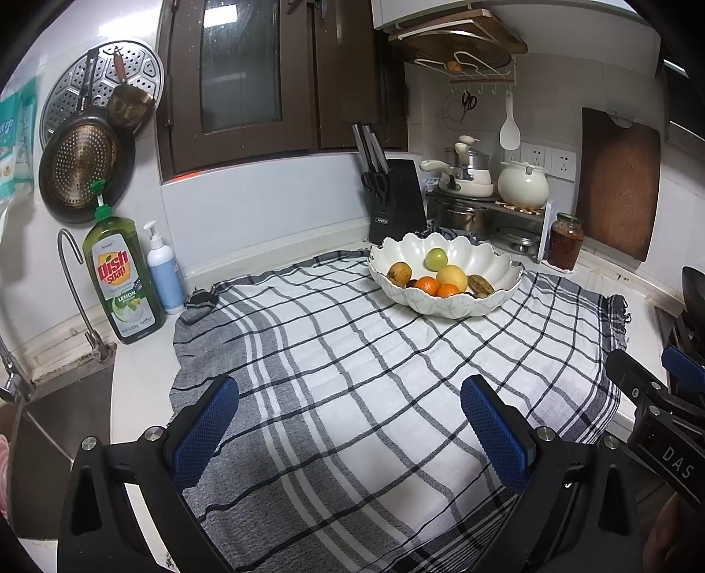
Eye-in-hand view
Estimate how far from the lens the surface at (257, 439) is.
0.244 meters
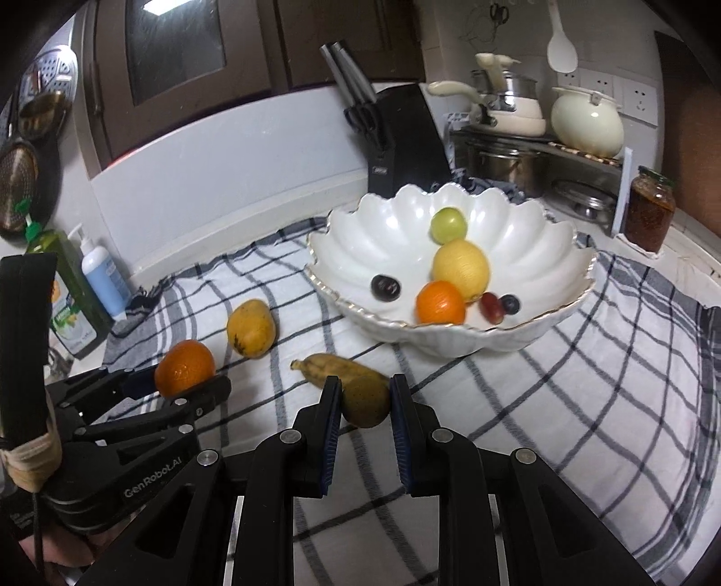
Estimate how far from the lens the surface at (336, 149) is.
0.481 meters
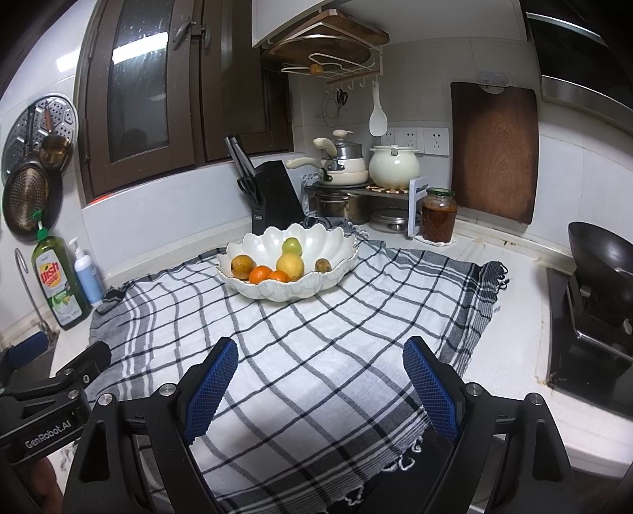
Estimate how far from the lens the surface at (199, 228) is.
0.666 meters
